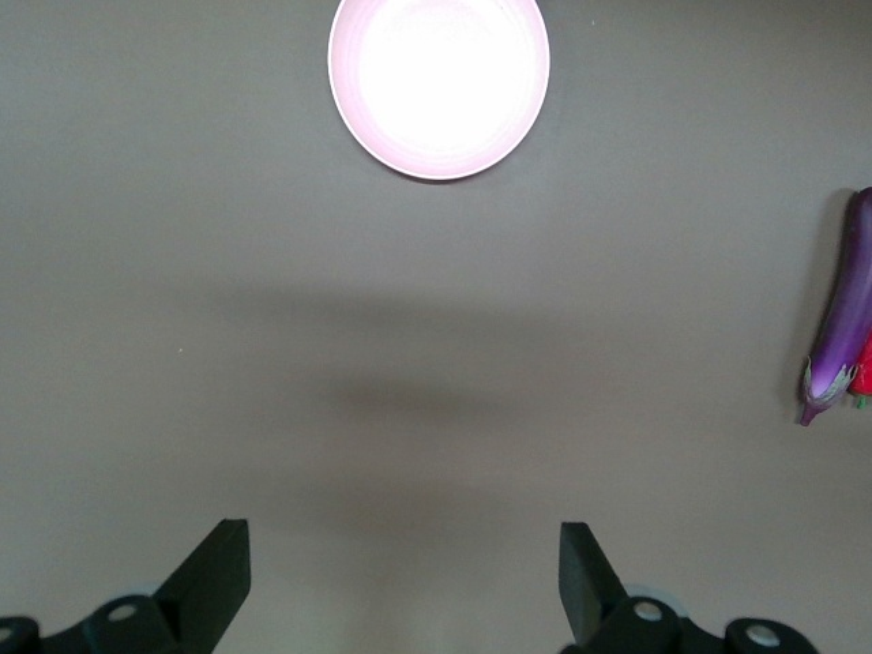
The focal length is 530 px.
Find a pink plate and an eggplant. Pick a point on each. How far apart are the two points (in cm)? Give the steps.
Pink plate: at (439, 82), depth ≈ 48.8 cm
Eggplant: at (844, 324), depth ≈ 53.5 cm
Gap across the image ≈ 47.0 cm
Depth gap = 53.5 − 48.8 = 4.7 cm
Straight-line distance = √(gap across the image² + depth gap²) = √(47.0² + 4.7²) = 47.2 cm
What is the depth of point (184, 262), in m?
0.53
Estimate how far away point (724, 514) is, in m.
0.60
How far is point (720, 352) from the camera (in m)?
0.56
